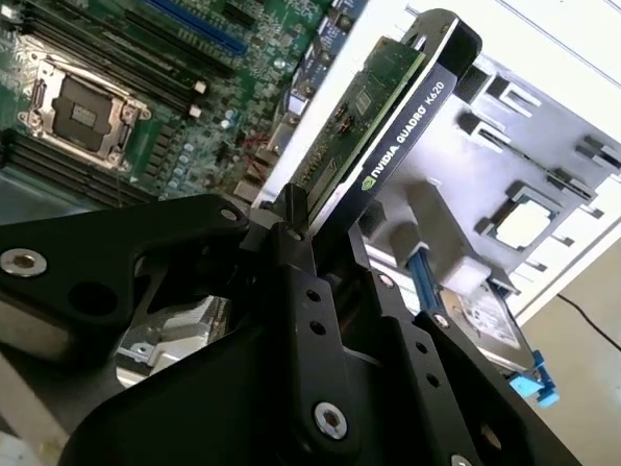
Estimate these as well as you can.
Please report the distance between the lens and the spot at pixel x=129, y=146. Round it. Roughly 37 cm from the viewpoint.
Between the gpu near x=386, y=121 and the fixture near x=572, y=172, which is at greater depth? I think the fixture.
